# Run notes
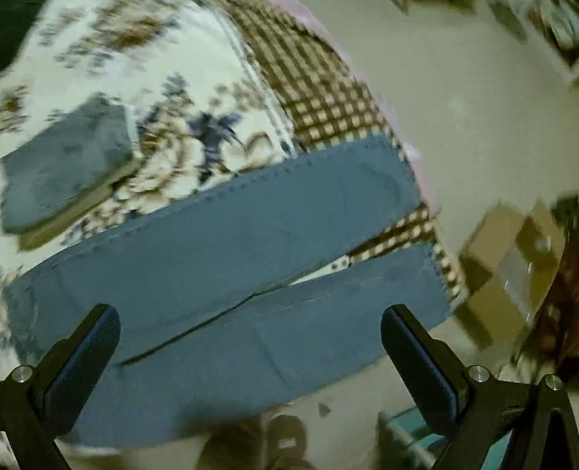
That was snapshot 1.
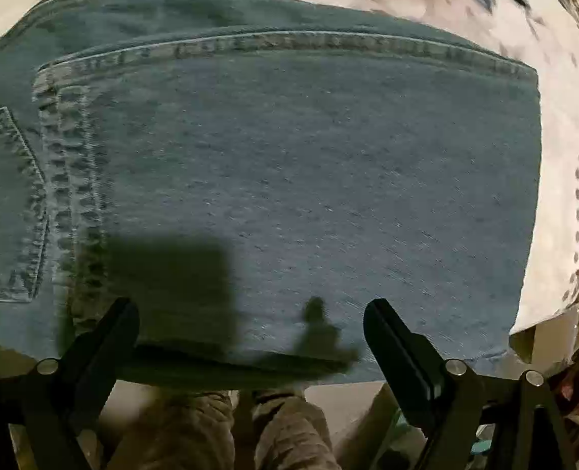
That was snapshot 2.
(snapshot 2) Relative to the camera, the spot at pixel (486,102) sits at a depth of 6.2 inches.
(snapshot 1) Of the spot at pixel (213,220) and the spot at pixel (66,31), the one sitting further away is the spot at pixel (66,31).
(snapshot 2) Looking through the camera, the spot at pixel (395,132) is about 6.2 inches away.
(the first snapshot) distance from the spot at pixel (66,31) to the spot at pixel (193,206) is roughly 28.0 inches
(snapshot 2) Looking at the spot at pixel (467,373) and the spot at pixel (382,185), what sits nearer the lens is the spot at pixel (467,373).
